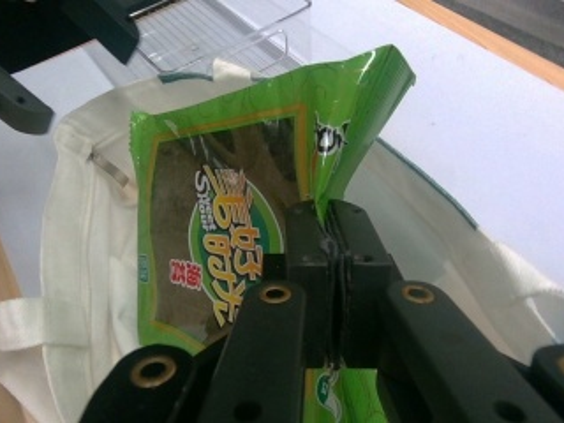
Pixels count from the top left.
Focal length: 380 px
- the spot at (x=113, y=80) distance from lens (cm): 42.5
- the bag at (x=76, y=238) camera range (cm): 22.6
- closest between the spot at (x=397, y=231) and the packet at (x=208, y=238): packet at (x=208, y=238)
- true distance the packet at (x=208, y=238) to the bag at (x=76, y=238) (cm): 11.3
